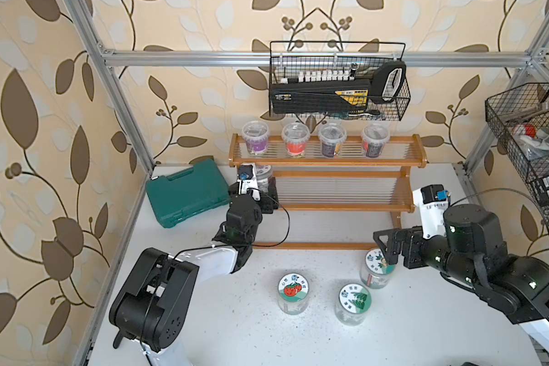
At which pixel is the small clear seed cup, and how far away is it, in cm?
(332, 135), 81.9 cm
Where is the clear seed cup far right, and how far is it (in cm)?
(375, 136), 81.1 cm
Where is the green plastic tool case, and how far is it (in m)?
(177, 198), 1.102 m
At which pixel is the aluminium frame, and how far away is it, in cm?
(97, 59), 92.3 cm
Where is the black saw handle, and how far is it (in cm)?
(380, 76), 85.6 cm
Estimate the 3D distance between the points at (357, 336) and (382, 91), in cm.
64.6
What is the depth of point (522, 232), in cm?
100.0
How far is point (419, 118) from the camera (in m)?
1.10
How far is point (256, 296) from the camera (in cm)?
92.5
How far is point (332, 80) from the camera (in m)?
0.85
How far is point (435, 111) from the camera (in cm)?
109.4
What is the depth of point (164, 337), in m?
0.48
